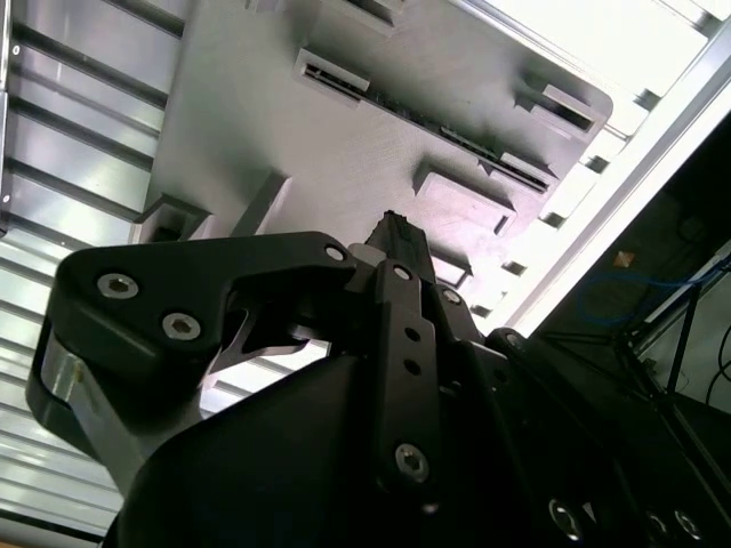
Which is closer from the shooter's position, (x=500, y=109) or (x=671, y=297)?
(x=500, y=109)

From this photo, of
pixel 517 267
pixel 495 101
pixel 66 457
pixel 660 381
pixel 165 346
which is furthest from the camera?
pixel 660 381

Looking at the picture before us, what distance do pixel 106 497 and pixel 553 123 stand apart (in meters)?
0.519

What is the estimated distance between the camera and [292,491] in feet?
0.203

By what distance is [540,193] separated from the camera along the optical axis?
23.5 centimetres

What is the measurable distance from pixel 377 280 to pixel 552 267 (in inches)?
8.31

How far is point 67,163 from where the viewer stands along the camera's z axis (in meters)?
0.269

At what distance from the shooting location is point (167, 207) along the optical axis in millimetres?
264

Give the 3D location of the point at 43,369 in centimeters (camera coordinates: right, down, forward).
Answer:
(-5.8, 1.8, 8.1)

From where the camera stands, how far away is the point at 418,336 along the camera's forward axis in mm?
98

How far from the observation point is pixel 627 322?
4.059 ft

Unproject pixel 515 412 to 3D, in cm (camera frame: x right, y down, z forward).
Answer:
(2.9, 2.7, 8.6)

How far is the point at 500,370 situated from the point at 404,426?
0.118ft

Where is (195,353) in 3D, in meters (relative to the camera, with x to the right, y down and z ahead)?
(-0.027, 0.013, 0.073)

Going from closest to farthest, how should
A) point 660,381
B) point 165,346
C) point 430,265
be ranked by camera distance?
point 165,346
point 430,265
point 660,381

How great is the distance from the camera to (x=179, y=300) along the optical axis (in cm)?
8.0

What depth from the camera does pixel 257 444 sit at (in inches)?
2.59

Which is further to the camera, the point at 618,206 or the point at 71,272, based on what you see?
the point at 618,206

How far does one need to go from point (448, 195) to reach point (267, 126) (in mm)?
106

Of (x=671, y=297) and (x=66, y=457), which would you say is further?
(x=671, y=297)

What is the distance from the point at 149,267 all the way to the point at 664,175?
27.9 centimetres

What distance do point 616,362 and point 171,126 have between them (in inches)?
53.40

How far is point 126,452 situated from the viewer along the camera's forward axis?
68 mm
